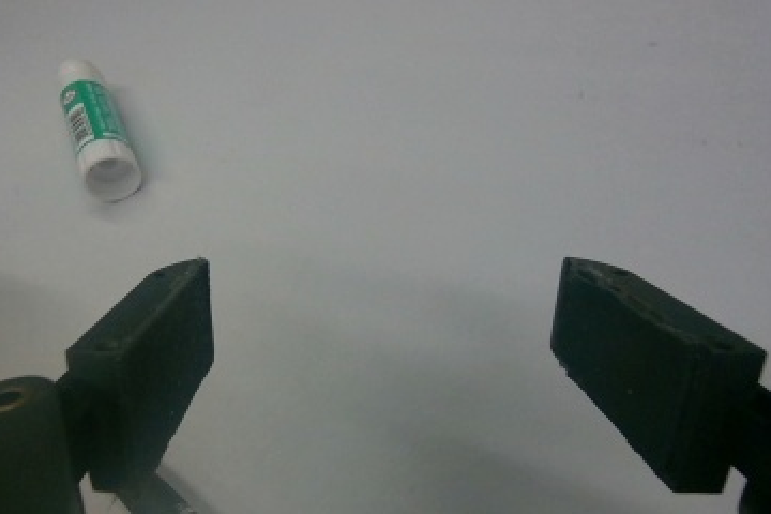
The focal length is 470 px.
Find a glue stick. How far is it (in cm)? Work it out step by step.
Location: (106, 157)
Endpoints: (71, 139), (119, 119)
Span in the image = sqrt((119 - 71)^2 + (139 - 119)^2) = 52 px
Actual span: about 2.4 cm
Depth = focal length * actual span / span in the image = 470 * 2.4 / 52 = 21.7 cm
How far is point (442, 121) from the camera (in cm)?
21.5
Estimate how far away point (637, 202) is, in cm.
17.3
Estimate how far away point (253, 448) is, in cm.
14.5
